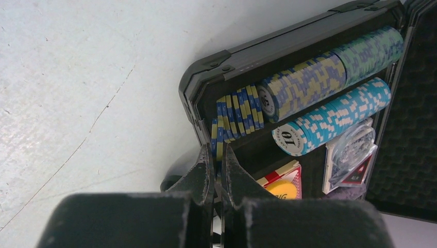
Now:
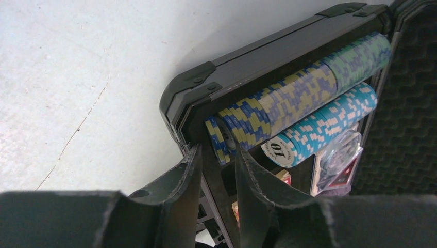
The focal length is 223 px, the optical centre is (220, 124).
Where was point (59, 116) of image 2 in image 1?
[93, 92]
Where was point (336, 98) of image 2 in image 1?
[348, 91]
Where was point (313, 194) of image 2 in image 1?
[325, 190]
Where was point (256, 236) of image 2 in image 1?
on the gripper
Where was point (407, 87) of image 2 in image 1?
[425, 85]
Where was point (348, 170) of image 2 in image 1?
[361, 168]
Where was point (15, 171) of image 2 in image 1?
[54, 138]
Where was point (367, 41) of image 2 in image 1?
[378, 35]
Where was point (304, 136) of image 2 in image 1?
[314, 125]
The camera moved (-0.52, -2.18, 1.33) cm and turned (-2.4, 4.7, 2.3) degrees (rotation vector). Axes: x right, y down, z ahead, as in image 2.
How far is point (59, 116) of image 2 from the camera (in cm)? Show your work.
Same point in image 1: (93, 92)
Lens distortion: small
Corrected for the turn = (93, 92) rotated by (2.4, -4.7, -2.3) degrees = (65, 86)
Disparity in y = 86 − 116 = -30 px
Pixels from centre = 86 − 124 = -38 px
Depth = (focal length × move down − pixels from centre × move ahead) / disparity = (223 × (-2.18) − (-38) × 1.33) / (-30) = (-486.14 − (-50.54)) / (-30) = -435.6 / (-30) = 14.5 cm
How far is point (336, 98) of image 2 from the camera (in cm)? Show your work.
Same point in image 1: (348, 91)
Lens distortion: small
Corrected for the turn = (348, 91) rotated by (2.4, -4.7, -2.3) degrees = (324, 78)
Disparity in y = 78 − 98 = -20 px
Pixels from centre = 78 − 124 = -46 px
Depth = (focal length × move down − pixels from centre × move ahead) / disparity = (223 × (-2.18) − (-46) × 1.33) / (-20) = (-486.14 − (-61.18)) / (-20) = -424.96 / (-20) = 21.2 cm
